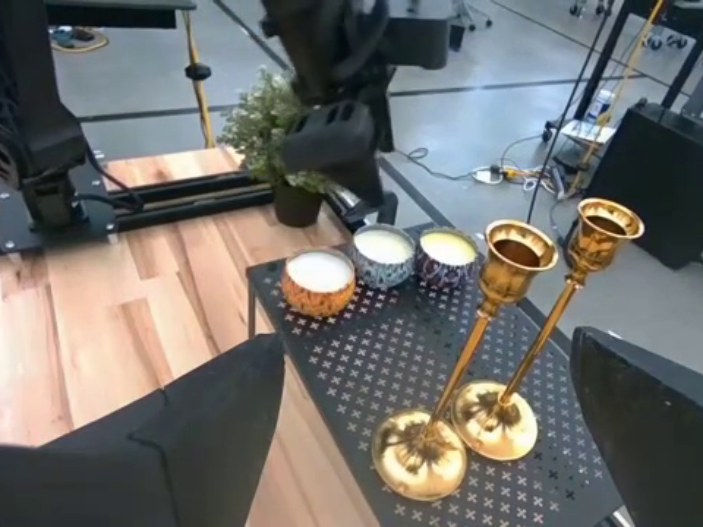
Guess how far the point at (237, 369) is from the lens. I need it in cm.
8.1 cm

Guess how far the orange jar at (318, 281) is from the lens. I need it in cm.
39.4 cm

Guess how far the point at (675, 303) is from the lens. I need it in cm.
197.5 cm

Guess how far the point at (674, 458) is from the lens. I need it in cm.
7.0 cm

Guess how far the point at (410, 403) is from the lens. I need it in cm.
36.0 cm

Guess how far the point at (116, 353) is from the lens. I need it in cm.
52.4 cm

